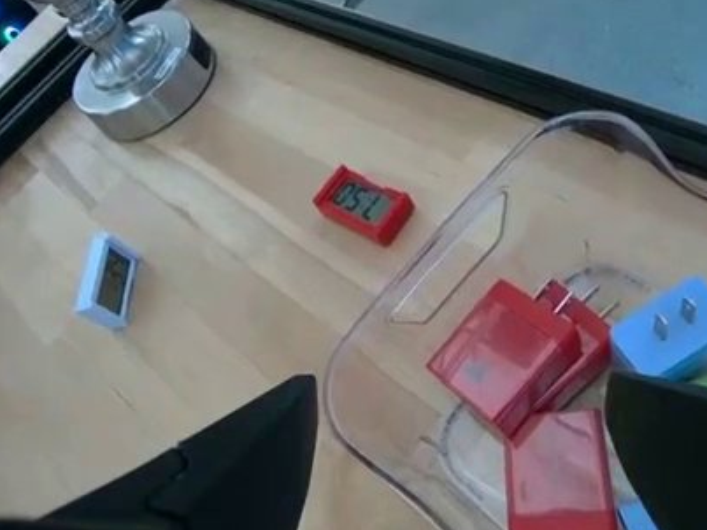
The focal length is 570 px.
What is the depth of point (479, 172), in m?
0.37
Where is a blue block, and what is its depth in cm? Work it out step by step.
Location: (669, 350)
Opposite edges: (653, 300), (696, 375)
Span in pixels = √((696 − 653)² + (375 − 300)²) = 86 px
Physical span ≈ 3.6 cm
Distance = focal length × physical span / span in pixels = 570 × 3.6 / 86 = 23.9 cm
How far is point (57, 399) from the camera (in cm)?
40.2
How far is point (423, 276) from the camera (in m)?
0.35
